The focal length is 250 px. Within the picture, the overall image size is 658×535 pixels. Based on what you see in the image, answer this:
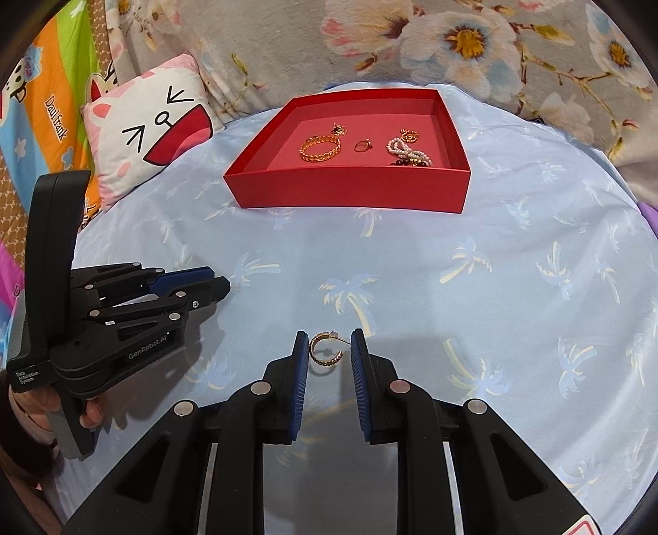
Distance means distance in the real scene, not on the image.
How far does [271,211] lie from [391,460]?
0.243m

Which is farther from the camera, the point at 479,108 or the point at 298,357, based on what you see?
the point at 479,108

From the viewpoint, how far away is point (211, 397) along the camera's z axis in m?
0.137

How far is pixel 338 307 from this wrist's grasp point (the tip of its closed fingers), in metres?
0.044

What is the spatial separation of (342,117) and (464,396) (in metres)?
0.419

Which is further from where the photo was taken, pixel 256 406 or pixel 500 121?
pixel 500 121

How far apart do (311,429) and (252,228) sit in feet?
0.631

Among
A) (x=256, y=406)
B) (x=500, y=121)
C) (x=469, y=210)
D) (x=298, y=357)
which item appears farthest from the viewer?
(x=500, y=121)

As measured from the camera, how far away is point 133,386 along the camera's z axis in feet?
0.473

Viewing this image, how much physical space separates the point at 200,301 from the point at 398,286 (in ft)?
0.453

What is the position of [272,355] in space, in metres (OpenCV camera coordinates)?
(-0.037, 0.050, 0.153)

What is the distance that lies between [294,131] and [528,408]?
1.484 feet

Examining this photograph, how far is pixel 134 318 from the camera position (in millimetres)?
110

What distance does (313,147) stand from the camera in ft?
1.062

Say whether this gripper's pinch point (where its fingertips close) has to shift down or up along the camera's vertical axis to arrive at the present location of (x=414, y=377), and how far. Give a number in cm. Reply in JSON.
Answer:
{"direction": "down", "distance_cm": 2.1}

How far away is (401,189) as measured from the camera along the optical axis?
0.207 metres

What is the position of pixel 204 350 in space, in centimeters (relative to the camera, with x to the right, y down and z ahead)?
(-9.0, 5.3, 16.1)

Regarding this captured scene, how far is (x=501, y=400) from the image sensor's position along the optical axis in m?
0.109

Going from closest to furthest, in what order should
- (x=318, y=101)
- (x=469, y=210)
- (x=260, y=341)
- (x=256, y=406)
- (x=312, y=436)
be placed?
1. (x=256, y=406)
2. (x=312, y=436)
3. (x=260, y=341)
4. (x=469, y=210)
5. (x=318, y=101)

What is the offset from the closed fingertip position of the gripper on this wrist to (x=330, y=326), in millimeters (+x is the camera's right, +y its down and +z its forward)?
(-1, -5, 32)

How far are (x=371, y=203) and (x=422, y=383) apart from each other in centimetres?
16.4

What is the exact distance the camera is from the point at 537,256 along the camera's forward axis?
0.160 m

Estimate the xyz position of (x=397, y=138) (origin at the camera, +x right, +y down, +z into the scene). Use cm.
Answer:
(8.2, -17.1, 27.4)

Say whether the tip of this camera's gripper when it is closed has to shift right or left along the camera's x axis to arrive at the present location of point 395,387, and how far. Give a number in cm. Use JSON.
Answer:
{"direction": "right", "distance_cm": 1.9}

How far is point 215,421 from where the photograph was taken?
0.063 meters

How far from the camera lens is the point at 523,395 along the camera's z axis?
106 millimetres

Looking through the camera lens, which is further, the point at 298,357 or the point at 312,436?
the point at 312,436
